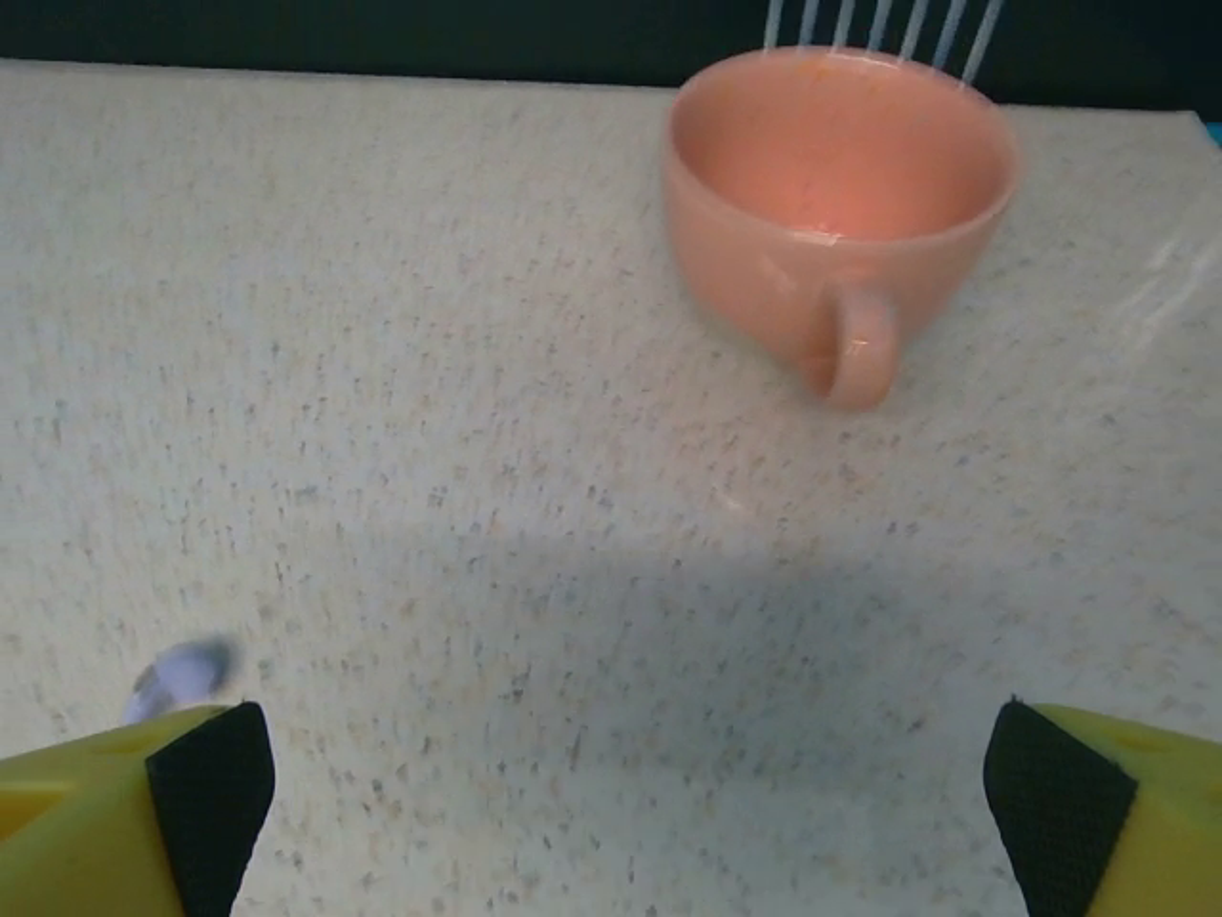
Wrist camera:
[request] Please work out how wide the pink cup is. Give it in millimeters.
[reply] 116
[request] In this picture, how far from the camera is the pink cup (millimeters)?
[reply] 289
